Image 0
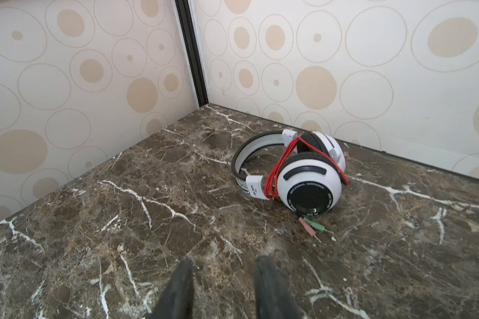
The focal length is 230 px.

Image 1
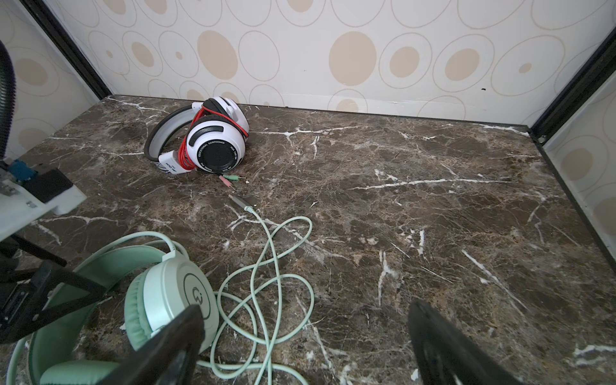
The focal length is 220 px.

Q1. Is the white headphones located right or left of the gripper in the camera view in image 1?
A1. left

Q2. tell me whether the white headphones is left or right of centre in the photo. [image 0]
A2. right

